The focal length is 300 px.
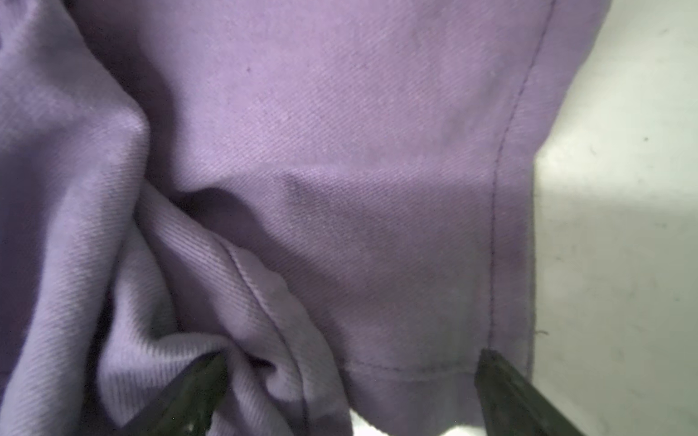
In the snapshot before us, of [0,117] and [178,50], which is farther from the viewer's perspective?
[178,50]

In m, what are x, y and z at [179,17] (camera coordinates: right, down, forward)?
(-0.058, -0.064, 0.100)

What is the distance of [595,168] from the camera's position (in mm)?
109

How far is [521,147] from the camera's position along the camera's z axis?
0.108 m

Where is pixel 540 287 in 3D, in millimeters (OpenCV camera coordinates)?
(70, 23, 113)

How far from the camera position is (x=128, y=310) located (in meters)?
0.089

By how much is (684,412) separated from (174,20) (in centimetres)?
20.2

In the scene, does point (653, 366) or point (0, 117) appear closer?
point (0, 117)

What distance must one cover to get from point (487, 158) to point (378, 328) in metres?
0.067

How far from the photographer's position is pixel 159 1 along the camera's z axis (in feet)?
0.331

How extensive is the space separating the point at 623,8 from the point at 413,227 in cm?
11.0

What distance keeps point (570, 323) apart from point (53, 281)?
0.160 meters

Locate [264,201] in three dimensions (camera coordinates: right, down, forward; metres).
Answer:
(-0.029, -0.006, 0.103)

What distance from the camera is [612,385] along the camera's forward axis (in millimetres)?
105

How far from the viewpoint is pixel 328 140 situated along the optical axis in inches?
3.73

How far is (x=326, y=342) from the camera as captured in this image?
0.340 ft

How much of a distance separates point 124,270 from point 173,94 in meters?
0.055

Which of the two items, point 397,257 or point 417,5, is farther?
point 397,257

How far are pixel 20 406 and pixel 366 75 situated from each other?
120mm

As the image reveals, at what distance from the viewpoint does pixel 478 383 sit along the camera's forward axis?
10.0 centimetres

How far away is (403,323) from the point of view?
0.353ft
